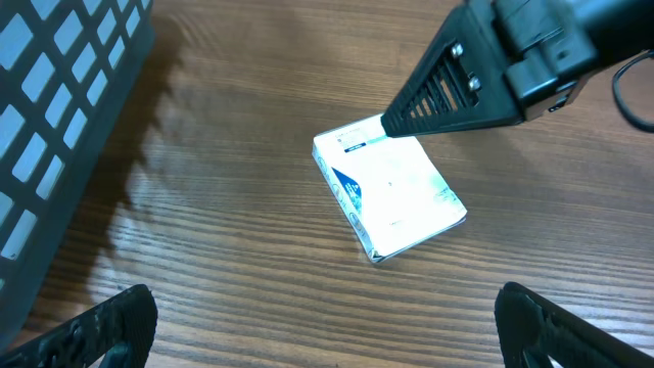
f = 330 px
Input: Sideways, where's the white box at x=401, y=203 compared to the fingertips? Round it. Spell it out.
Output: Right: five centimetres.
Input: How far past the fingertips, in the pointing direction, is the white box at x=401, y=203? Round it. Spell it out.
Output: Fourteen centimetres.
